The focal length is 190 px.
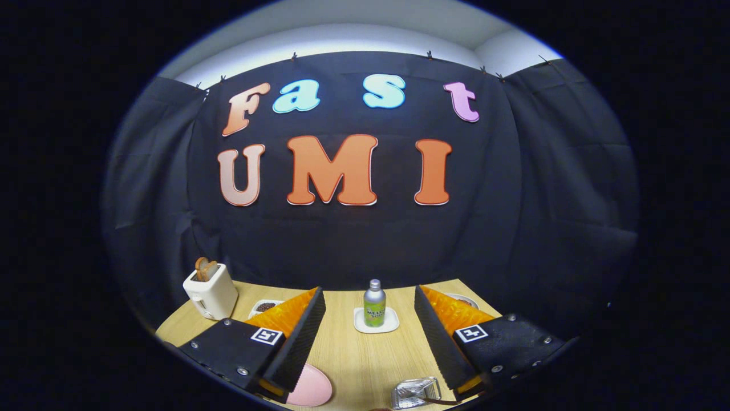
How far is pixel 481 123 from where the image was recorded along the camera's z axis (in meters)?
0.627

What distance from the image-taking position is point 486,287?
0.804m

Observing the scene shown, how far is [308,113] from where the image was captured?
605 mm

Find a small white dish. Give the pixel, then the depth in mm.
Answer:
(361, 326), 461 mm

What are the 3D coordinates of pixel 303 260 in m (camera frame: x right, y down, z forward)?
(-0.281, 0.228, 0.737)

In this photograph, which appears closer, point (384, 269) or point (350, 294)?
point (350, 294)

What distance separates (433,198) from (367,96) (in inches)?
21.07

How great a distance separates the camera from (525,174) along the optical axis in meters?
0.664

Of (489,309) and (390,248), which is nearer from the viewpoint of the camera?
(489,309)

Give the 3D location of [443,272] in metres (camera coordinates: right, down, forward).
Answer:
(0.361, 0.326, 0.814)

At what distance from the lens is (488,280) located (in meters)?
0.800

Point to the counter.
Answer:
(359, 359)

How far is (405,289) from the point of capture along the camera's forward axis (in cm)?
69.9

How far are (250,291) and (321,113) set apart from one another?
87.6 cm

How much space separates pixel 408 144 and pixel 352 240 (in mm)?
473

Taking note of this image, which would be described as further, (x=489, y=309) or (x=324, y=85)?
(x=324, y=85)

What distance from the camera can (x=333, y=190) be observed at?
67.7 cm

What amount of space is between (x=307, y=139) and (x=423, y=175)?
468 mm

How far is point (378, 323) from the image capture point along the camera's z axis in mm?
448
